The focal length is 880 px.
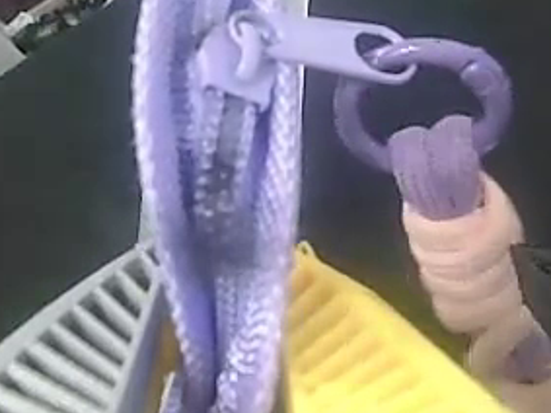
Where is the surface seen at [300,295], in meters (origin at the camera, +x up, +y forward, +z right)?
(-0.012, 0.120, 0.003)

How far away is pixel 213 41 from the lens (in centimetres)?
11.2

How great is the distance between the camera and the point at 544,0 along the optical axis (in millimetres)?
395

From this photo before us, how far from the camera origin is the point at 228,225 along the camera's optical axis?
0.11 m

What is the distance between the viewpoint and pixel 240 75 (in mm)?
110

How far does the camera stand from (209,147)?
0.11 m

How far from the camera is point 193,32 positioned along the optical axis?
11.5 cm

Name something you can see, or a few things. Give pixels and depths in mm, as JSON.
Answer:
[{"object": "zipper slider", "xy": [234, 55], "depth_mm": 111}]

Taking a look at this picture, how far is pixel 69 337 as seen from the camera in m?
0.11

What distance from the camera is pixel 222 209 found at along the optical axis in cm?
11.3
